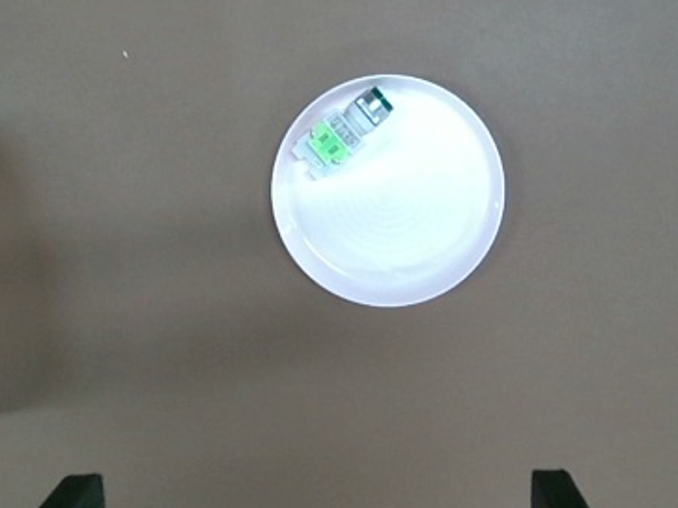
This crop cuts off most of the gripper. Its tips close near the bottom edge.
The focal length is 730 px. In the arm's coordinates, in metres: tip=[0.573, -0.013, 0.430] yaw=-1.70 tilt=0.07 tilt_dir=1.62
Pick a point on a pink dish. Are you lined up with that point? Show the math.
Pink dish: pixel (409, 239)
Where the gripper would land: (384, 229)
Error right in the image ~ 0.021 m
Error up in the image ~ -0.008 m
Image right, in the arm's axes = (cos(yaw), sin(yaw)) = (cos(-1.70), sin(-1.70)) = (-0.129, -0.992)
Image up, in the arm's axes = (-sin(yaw), cos(yaw)) = (0.992, -0.129)
Move = error right * image right + error up * image up = 0.021 * (-0.129, -0.992) + (-0.008) * (0.992, -0.129) = (-0.011, -0.020) m
Target = tip + move = (0.573, -0.013) + (-0.011, -0.020) = (0.562, -0.033) m
Distance to move = sqrt((-0.011)**2 + (-0.020)**2) = 0.023 m
Lined up (within 0.02 m)? 0.023 >= 0.02, so no
